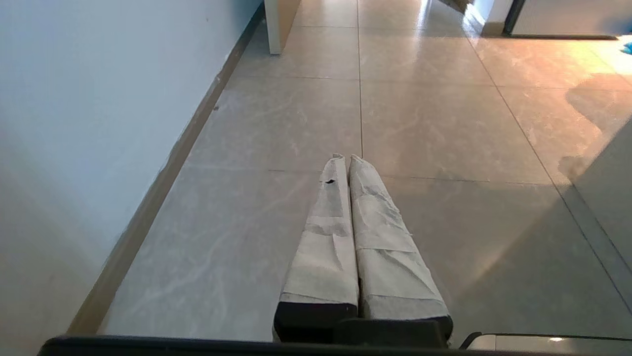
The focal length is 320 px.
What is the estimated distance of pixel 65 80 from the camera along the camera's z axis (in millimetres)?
605

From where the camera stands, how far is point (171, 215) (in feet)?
3.013

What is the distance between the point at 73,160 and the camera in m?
0.636

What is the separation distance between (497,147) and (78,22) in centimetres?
124.3

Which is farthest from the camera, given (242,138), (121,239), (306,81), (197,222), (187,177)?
(306,81)

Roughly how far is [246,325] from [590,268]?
2.825ft

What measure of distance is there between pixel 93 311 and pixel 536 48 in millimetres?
2188

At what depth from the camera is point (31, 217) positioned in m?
0.554

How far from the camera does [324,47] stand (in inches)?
67.50

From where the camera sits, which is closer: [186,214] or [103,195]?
[103,195]

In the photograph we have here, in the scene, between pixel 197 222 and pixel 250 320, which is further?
pixel 197 222

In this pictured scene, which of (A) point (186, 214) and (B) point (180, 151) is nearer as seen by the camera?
(A) point (186, 214)

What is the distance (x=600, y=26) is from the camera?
5.666 ft

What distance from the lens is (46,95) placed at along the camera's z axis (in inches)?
22.32

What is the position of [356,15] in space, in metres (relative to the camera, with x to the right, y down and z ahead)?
(0.259, -1.070, 2.044)

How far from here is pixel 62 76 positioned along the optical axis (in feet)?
1.966

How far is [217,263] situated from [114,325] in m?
0.250

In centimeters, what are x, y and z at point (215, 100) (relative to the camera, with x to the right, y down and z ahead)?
(-41.2, -33.7, 131.6)

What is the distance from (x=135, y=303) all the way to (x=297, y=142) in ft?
2.270

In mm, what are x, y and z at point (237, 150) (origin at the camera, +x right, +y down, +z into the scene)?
(-275, -114, 1122)

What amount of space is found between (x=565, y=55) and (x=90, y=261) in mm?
2196

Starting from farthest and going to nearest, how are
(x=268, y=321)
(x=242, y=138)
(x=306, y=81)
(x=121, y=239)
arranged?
1. (x=306, y=81)
2. (x=242, y=138)
3. (x=121, y=239)
4. (x=268, y=321)

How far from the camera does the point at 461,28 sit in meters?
1.900
